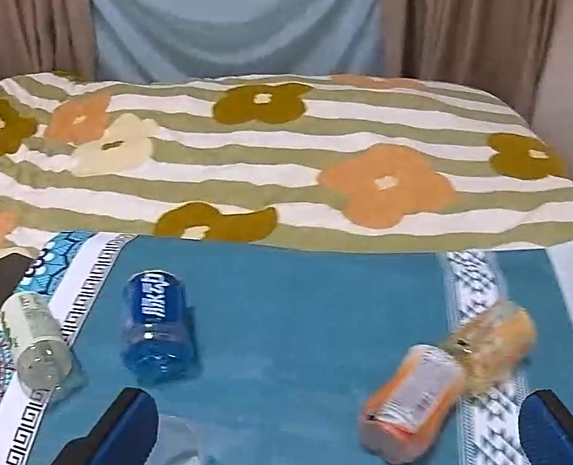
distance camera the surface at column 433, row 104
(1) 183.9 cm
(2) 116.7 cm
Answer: 2
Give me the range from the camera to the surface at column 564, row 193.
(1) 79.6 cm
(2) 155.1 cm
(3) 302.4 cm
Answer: 1
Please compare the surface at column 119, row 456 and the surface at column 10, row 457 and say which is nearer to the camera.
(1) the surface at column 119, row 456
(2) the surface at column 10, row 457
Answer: 1
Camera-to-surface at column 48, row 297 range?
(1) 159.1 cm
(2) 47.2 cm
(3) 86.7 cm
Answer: 2
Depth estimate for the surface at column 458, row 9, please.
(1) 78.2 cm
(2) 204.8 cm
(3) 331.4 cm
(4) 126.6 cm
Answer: 4
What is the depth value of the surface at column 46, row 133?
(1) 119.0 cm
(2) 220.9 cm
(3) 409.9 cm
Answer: 1
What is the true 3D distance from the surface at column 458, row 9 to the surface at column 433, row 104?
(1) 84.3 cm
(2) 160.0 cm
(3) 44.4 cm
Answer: 3
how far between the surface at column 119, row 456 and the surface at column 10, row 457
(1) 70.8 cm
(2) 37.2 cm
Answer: 2
